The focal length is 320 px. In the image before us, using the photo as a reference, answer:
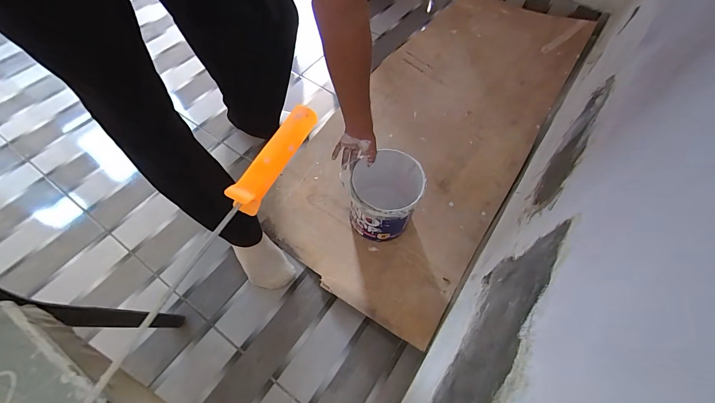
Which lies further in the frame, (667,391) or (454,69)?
(454,69)

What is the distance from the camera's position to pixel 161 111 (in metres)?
0.544

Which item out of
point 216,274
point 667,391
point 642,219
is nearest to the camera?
point 667,391

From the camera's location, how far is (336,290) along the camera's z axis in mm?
834

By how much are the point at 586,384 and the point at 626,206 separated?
0.168m

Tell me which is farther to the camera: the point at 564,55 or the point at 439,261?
the point at 564,55

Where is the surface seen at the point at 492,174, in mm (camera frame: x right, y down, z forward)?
(452, -90, 1072)

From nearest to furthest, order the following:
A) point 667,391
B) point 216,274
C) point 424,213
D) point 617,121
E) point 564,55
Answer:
point 667,391, point 617,121, point 216,274, point 424,213, point 564,55

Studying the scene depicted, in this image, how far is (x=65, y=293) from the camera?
0.811 meters

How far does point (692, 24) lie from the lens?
450 millimetres

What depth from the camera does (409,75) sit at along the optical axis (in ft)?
4.053

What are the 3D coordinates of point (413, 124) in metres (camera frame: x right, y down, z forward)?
(0.197, -0.269, 1.127)

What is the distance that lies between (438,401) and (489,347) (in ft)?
0.444

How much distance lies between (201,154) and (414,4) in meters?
1.406

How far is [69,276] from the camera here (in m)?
0.839

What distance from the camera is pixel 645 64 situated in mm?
523

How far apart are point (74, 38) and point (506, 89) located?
136.7 centimetres

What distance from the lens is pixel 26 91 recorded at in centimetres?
117.9

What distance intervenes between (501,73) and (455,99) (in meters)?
0.384

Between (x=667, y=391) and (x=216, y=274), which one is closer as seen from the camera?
(x=667, y=391)

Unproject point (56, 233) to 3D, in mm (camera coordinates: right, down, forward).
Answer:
(-855, 90, 911)

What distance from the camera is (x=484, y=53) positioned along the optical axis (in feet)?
4.995

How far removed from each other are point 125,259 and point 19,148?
0.618 m
